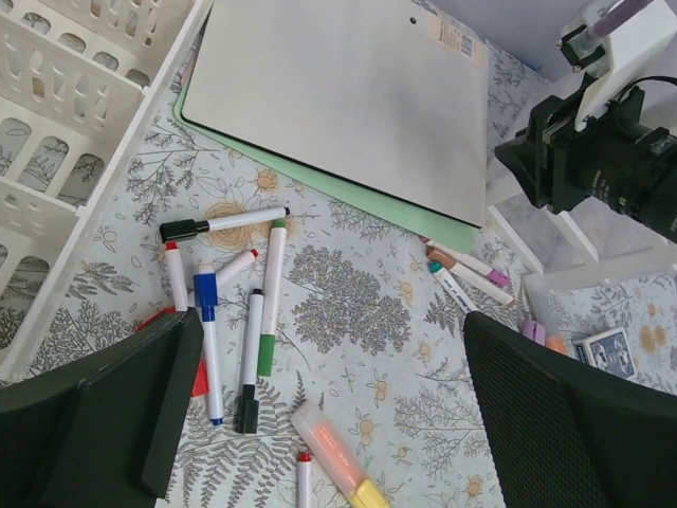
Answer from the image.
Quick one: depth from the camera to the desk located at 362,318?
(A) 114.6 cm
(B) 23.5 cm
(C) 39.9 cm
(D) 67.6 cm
(C)
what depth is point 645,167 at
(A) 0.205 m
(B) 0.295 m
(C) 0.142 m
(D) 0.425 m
(B)
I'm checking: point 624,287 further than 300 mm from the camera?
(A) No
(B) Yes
(B)
